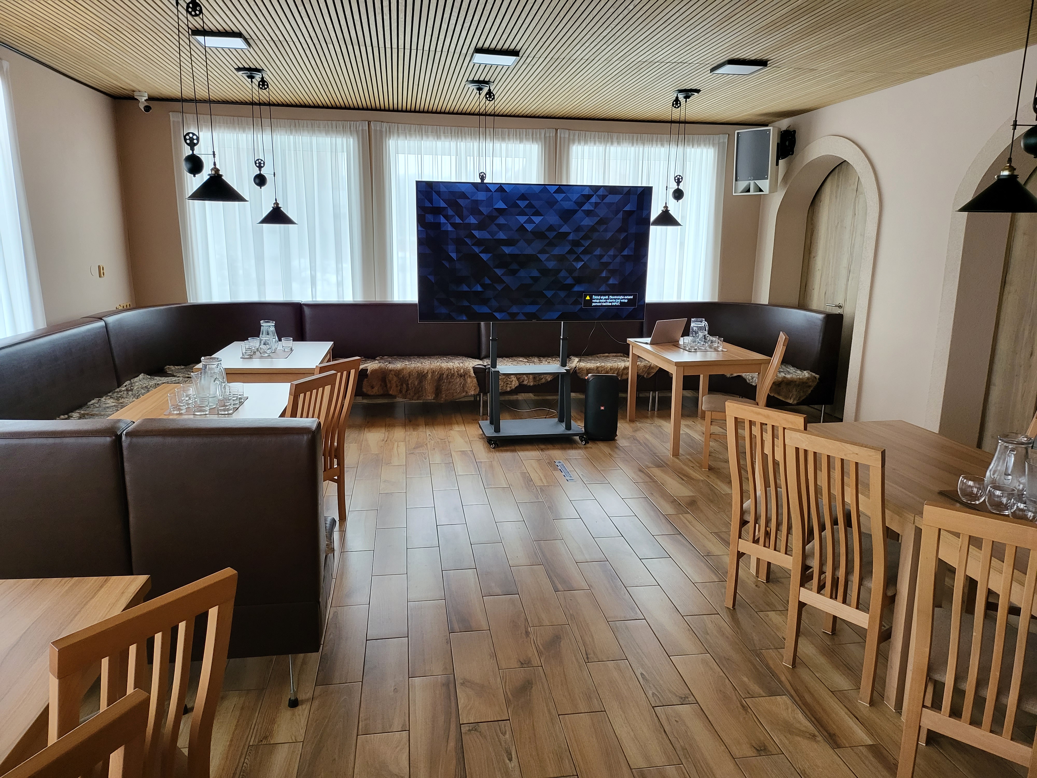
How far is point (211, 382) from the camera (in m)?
3.908
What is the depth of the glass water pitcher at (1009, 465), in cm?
266.2
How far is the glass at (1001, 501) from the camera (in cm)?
250.4
